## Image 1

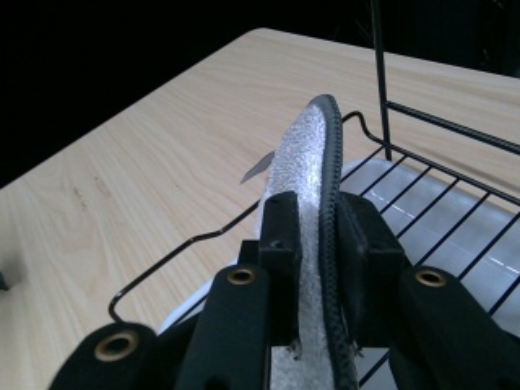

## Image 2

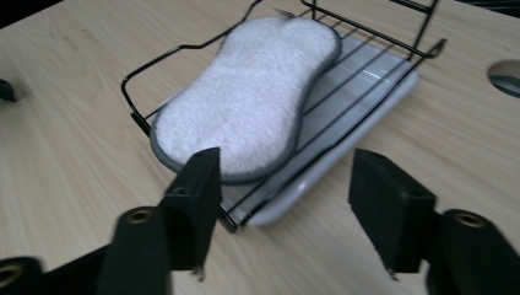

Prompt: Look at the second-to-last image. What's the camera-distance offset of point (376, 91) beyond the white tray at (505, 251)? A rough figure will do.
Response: 163mm

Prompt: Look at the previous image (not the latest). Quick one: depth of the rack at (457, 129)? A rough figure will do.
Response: 173mm

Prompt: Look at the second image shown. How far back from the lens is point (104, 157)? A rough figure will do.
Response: 229mm

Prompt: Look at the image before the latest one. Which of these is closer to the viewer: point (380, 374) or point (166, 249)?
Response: point (380, 374)

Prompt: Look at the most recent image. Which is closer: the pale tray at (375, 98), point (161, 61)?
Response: the pale tray at (375, 98)

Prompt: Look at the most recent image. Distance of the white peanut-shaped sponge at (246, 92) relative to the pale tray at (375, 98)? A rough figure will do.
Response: 102mm

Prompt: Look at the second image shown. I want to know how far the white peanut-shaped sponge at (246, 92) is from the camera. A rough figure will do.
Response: 170mm

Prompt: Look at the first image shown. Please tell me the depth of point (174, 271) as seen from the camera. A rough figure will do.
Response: 260mm

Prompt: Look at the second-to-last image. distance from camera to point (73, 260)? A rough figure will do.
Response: 309mm

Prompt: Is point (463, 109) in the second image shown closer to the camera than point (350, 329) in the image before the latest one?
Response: no

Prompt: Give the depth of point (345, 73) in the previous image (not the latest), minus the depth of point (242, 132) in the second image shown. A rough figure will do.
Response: 212mm

